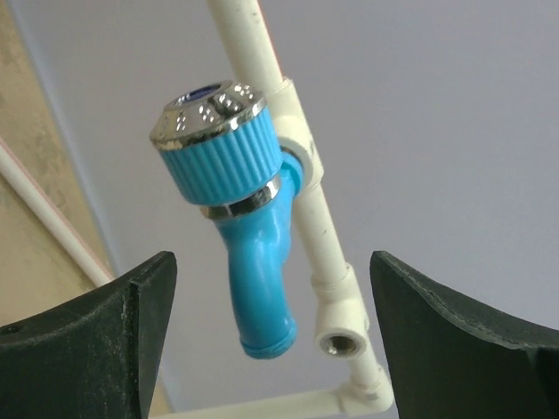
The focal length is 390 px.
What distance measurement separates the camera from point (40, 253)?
49.9 centimetres

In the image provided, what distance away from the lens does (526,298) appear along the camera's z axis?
1.845 ft

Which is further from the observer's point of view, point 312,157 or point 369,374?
point 369,374

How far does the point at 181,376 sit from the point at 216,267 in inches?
8.96

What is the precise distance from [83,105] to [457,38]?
1.802ft

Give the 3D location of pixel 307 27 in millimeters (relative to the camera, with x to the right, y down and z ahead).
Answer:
(38, -247, 527)

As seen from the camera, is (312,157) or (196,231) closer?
(312,157)

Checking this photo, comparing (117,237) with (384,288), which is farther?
(117,237)

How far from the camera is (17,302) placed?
1.464 feet

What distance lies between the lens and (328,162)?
56.4cm

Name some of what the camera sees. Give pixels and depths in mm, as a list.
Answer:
- faucet (253, 229): 127 mm

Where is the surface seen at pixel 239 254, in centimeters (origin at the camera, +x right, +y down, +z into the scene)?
(-1.3, 1.5, 12.8)

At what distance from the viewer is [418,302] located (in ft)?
0.318

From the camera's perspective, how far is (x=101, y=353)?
85 millimetres

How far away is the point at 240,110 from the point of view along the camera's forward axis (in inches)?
4.40

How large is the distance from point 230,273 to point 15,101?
1.813 ft

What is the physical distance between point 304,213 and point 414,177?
0.371 metres

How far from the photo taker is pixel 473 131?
51.8cm
